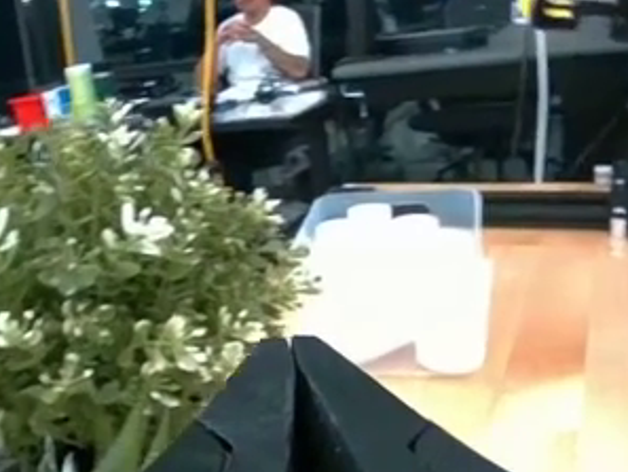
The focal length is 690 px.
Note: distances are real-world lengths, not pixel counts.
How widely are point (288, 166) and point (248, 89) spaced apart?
376 mm

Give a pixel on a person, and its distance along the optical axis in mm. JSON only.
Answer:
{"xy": [259, 22], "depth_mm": 3154}

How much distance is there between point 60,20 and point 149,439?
13.376ft

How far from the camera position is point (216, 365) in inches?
9.36

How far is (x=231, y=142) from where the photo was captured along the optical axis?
2.283m

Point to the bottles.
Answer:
(398, 280)

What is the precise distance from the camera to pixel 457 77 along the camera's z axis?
1126 mm

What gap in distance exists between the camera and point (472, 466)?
0.067 m

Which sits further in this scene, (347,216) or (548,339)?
(347,216)

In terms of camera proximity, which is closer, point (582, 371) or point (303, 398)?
point (303, 398)

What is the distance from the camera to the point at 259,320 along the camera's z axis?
0.862 ft

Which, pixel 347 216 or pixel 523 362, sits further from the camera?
pixel 347 216

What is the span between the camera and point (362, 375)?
0.299ft

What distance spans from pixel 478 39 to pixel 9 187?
106.7 cm

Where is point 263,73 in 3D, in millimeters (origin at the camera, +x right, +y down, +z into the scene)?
(-230, -705, 2985)

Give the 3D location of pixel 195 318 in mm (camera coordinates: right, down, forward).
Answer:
(-44, 30, 250)

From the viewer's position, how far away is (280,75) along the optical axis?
2993 millimetres

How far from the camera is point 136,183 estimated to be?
0.888ft

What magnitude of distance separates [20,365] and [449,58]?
101.1 centimetres
